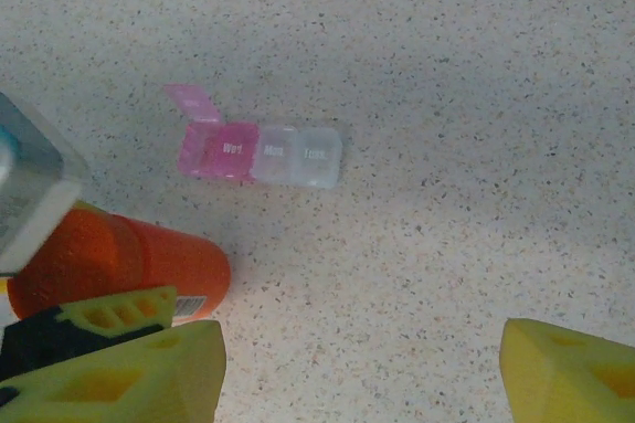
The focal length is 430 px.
Distance to the camera of the small pill box located at column 271, row 154, compared with the orange bottle: farther.
In image terms, the vertical direction the small pill box located at column 271, row 154 must move to reach the orange bottle is down.
In order to be centred horizontally, the orange bottle would have to be shifted to the right.
To align with the gripper, the small pill box located at column 271, row 154 must be shifted in the image frame to the right.
